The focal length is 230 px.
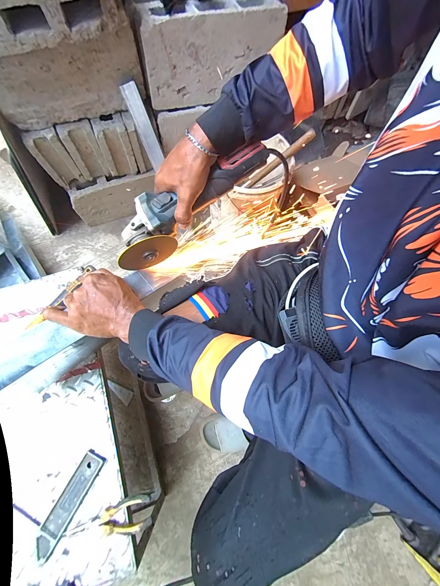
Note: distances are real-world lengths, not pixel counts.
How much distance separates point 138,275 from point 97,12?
23.30 inches

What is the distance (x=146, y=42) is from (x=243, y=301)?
0.699m

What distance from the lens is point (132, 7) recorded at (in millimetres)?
589

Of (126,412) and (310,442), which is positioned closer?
(310,442)

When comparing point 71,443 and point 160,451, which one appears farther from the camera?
point 160,451

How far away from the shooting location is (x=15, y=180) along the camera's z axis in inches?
43.68

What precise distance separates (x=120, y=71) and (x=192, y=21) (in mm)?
225

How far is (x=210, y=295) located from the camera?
0.390 metres

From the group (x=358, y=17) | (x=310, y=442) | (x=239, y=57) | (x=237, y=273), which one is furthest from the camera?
(x=239, y=57)

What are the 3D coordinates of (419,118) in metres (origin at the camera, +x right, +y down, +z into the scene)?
(0.130, -0.114, 0.153)

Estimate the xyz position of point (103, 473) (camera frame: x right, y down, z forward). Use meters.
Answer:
(-0.243, 0.378, 0.490)

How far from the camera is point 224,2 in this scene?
61.7 centimetres

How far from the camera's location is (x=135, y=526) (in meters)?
0.456

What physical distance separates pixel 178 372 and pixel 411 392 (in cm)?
21.0

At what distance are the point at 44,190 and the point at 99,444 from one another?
887 millimetres

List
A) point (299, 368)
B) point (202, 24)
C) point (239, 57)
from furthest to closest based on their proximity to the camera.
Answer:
point (239, 57)
point (202, 24)
point (299, 368)

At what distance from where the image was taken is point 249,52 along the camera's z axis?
681 mm

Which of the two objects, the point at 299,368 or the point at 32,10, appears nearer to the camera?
the point at 299,368

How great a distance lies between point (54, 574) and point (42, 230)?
3.614 ft

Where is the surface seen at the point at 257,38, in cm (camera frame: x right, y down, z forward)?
(10.4, -71.3, 65.8)

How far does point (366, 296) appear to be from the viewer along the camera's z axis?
232 mm

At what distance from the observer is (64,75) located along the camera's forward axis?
61.4 cm

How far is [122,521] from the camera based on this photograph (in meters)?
0.468
